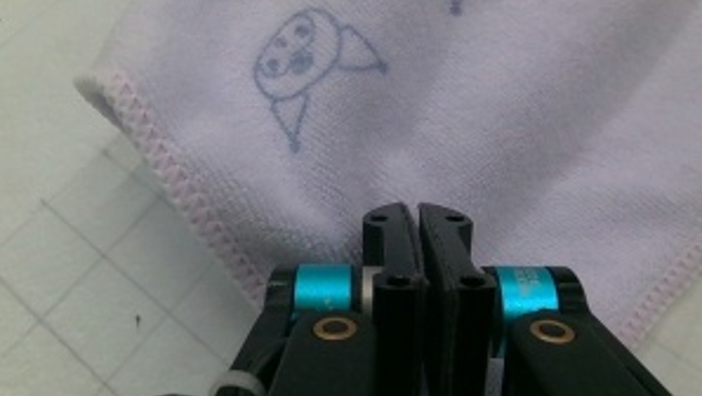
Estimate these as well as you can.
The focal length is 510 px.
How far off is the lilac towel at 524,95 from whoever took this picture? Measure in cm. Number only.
13
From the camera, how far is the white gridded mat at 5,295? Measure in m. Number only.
0.12
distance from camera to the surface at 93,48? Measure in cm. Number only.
16
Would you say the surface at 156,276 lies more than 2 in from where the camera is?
Yep
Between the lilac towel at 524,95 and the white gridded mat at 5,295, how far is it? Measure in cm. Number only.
14
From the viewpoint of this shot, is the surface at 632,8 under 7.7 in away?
Yep
